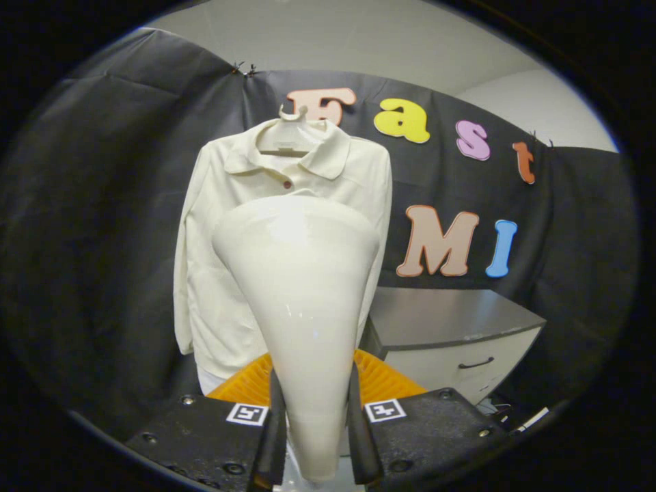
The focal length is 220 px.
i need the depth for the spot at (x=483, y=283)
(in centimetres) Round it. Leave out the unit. 81
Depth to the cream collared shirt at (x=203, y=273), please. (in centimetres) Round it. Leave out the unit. 35
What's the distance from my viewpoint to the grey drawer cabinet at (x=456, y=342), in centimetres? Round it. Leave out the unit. 33
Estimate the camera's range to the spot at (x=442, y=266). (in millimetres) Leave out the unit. 803
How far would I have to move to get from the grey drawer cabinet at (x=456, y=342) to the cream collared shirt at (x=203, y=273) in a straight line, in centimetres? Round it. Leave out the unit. 50
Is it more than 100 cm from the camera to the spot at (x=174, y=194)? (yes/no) No.
